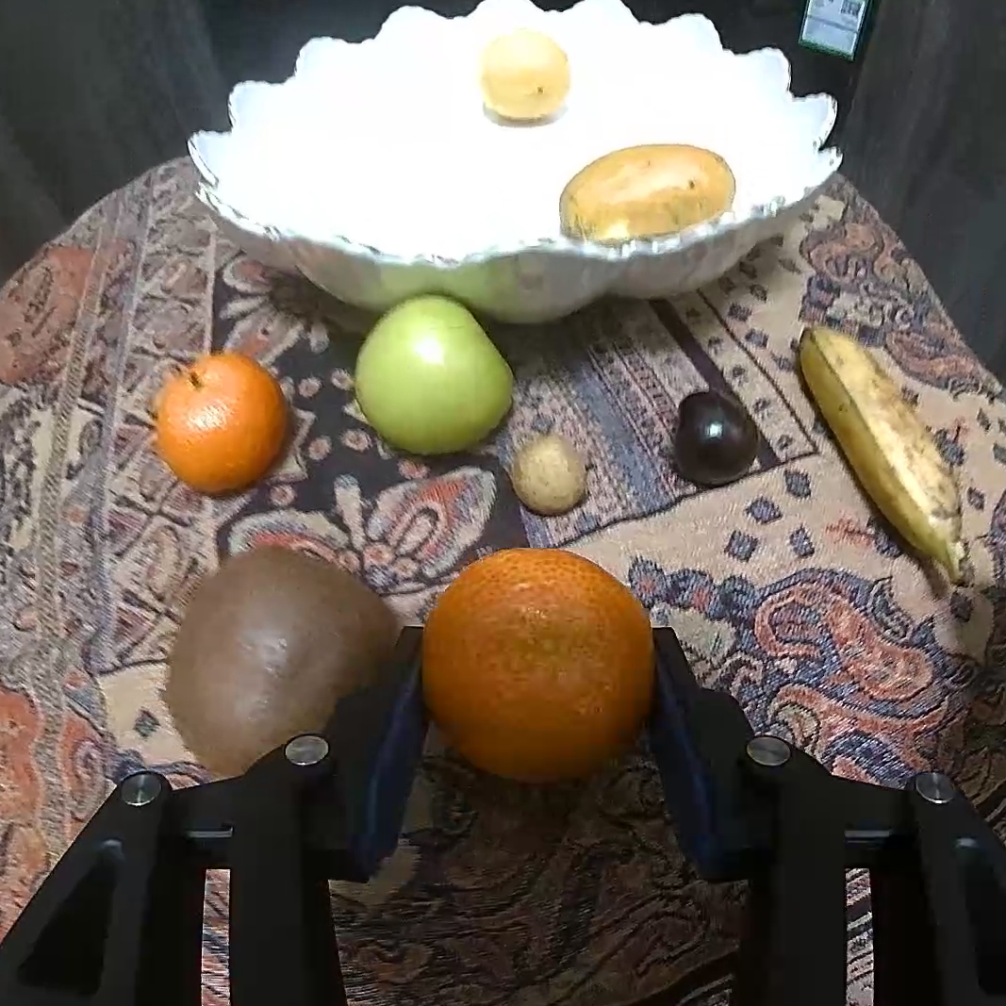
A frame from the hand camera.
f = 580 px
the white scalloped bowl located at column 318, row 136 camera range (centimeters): 24.5
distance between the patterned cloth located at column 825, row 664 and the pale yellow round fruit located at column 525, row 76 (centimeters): 30.2
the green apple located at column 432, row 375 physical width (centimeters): 4.3
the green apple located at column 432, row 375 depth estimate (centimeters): 15.8
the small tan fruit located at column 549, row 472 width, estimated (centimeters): 2.2
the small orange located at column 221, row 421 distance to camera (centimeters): 16.2
